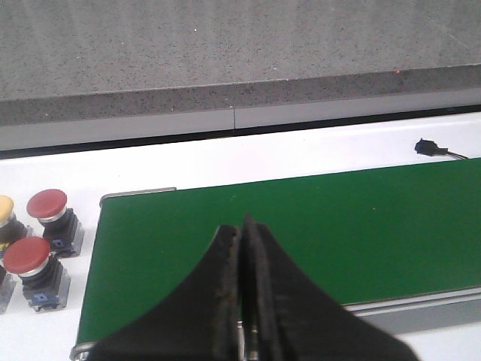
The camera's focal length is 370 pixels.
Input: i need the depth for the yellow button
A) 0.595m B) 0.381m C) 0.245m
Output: B
